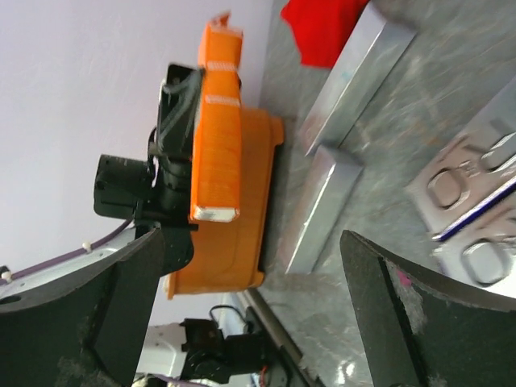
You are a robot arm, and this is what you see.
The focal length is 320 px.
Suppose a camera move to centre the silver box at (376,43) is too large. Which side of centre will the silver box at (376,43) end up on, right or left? Left.
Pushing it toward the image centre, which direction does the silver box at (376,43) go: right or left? Left.
